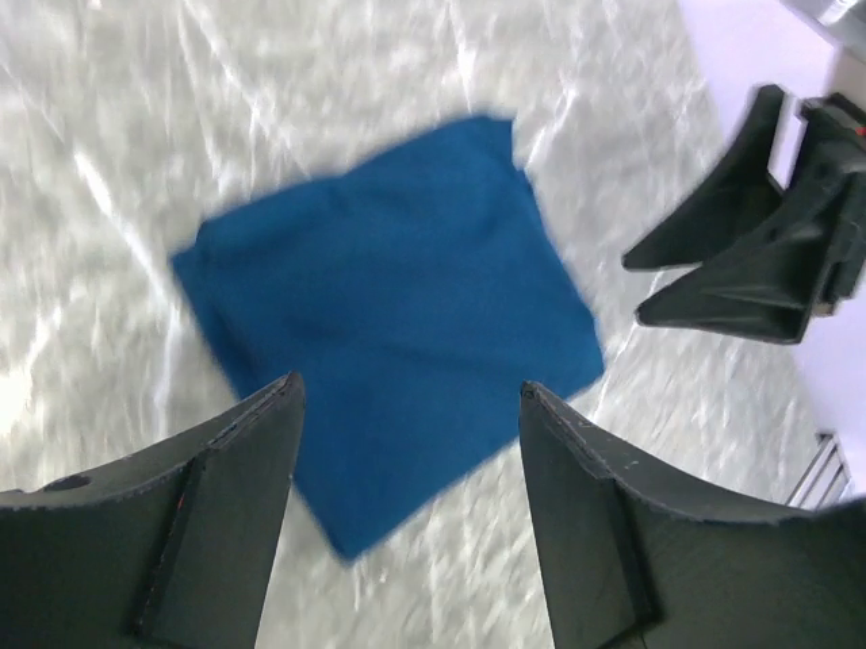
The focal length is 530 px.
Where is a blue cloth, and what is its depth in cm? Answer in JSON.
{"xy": [403, 280], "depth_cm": 33.4}
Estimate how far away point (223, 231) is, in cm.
28.4
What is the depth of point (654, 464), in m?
0.09
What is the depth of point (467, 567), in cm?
35.5
